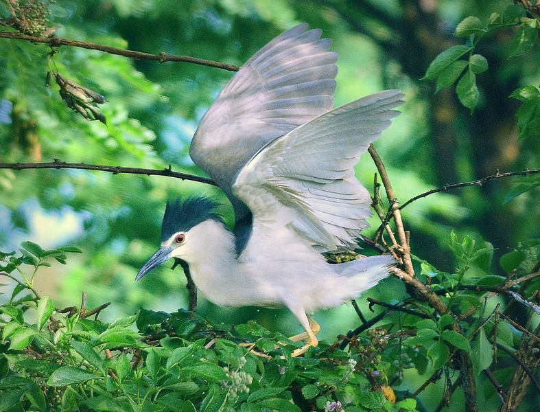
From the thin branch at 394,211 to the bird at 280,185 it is 0.18 m.
